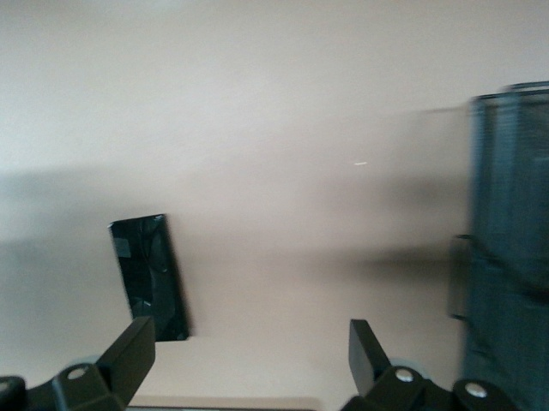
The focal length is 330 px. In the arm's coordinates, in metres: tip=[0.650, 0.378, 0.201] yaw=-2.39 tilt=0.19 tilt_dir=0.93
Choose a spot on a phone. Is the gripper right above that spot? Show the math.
Phone: pixel (153, 282)
Where the gripper would land: (301, 232)
Error right in the image ≈ -0.180 m
Error up in the image ≈ -0.066 m
Image right, in the arm's axes = (cos(yaw), sin(yaw)) = (cos(-2.39), sin(-2.39)) = (-0.731, -0.683)
Image up, in the arm's axes = (-sin(yaw), cos(yaw)) = (0.683, -0.731)
Move = error right · image right + error up · image up = -0.180 · (-0.731, -0.683) + (-0.066) · (0.683, -0.731) = (0.087, 0.171) m
New position = tip + move = (0.650, 0.378) + (0.087, 0.171) = (0.737, 0.549) m
Length of the move = √(0.087² + 0.171²) = 0.192 m
Lined up (within 0.02 m)? 0.192 ≥ 0.02, so no
